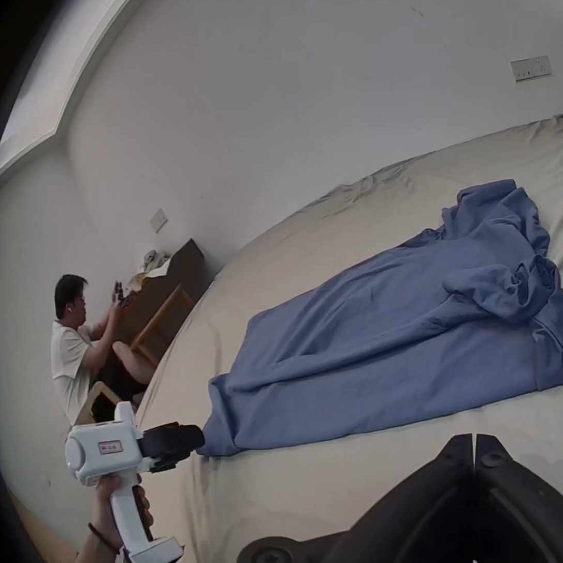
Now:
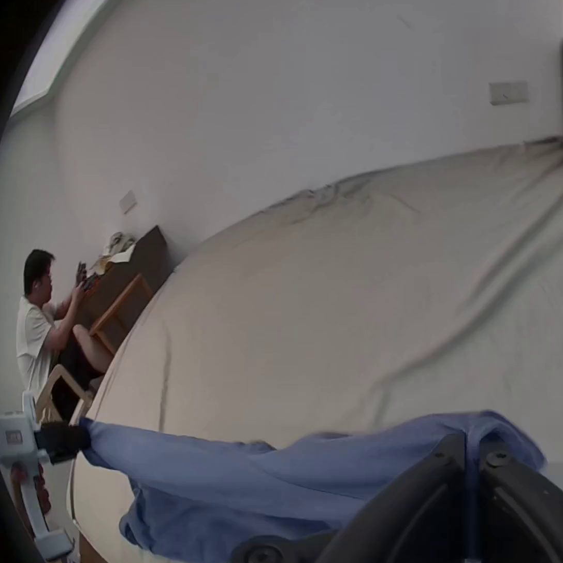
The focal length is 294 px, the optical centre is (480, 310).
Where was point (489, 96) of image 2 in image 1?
[512, 74]
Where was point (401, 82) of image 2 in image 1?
[423, 69]
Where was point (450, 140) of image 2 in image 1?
[480, 121]
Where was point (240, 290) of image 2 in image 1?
[289, 280]
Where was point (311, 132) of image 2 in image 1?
[339, 129]
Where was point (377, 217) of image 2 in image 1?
[424, 195]
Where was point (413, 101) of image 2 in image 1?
[438, 87]
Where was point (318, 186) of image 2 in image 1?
[352, 180]
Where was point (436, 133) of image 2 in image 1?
[465, 115]
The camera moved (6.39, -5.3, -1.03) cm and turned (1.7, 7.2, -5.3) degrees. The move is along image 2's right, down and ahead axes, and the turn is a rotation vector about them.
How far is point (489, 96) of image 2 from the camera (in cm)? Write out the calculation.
Match in image 1: (512, 74)
Lens distortion: too large to triangulate
Estimated depth ≈ 105.8 cm
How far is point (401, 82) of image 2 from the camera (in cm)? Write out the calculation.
Match in image 1: (423, 69)
Lens distortion: too large to triangulate
Estimated depth ≈ 95.1 cm
